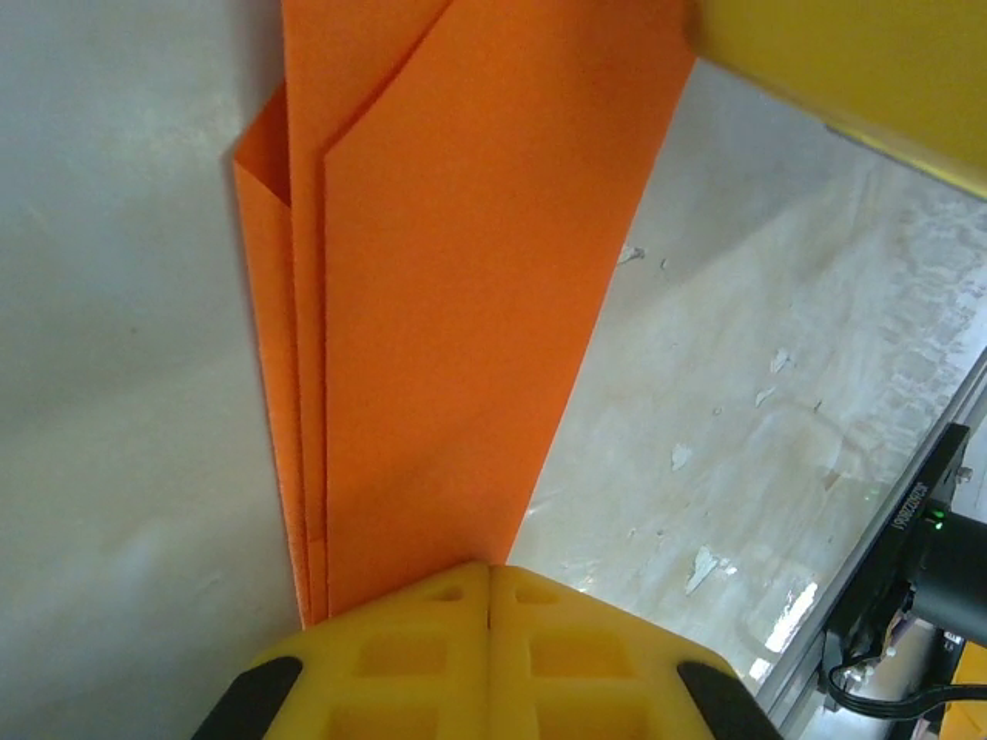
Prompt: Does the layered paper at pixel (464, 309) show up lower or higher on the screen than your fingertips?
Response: The layered paper at pixel (464, 309) is higher in the frame.

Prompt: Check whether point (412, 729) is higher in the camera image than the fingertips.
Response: No.

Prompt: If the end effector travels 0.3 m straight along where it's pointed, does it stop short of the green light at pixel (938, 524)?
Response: No

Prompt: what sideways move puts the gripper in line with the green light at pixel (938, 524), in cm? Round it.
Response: Maybe 24 cm right.

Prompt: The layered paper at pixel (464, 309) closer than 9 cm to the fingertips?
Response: Yes

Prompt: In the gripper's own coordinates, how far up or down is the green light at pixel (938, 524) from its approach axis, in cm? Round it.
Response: The gripper should go 14 cm down.

